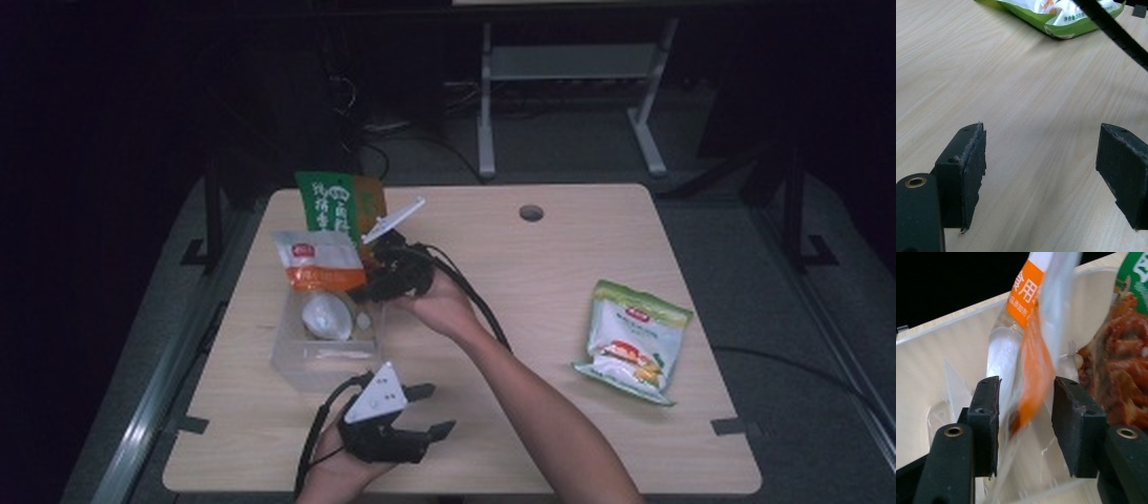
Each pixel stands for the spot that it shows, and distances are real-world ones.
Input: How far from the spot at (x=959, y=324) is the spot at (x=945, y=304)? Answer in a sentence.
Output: Going straight from the spot at (x=945, y=304) to the spot at (x=959, y=324) covers 69.0 centimeters.
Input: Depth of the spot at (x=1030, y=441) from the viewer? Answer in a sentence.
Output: From where the picture was taken, the spot at (x=1030, y=441) is about 22.0 centimeters away.
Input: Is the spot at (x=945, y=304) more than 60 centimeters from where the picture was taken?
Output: Yes
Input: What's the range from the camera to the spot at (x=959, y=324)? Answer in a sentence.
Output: The picture puts the spot at (x=959, y=324) at a depth of 19.6 centimeters.
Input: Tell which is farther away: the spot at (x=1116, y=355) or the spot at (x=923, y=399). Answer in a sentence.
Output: From the camera's viewpoint, the farther of the spot at (x=1116, y=355) and the spot at (x=923, y=399) is the spot at (x=923, y=399).
